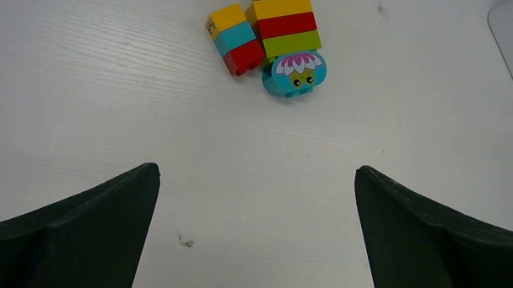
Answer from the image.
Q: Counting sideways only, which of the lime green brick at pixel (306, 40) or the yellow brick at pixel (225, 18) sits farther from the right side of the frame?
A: the yellow brick
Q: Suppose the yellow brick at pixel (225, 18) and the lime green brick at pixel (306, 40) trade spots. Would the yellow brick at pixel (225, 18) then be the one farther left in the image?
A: no
